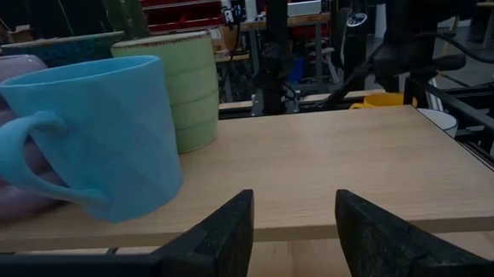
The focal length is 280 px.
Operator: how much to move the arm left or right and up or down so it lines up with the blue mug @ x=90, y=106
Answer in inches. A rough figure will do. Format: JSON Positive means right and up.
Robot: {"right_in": -4, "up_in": 1}
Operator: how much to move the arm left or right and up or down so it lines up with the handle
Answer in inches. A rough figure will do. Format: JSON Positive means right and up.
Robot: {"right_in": -5, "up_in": 1}
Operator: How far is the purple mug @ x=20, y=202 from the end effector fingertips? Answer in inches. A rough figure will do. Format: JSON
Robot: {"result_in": 8}
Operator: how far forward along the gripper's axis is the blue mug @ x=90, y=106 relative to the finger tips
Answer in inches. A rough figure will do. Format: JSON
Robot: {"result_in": 2}
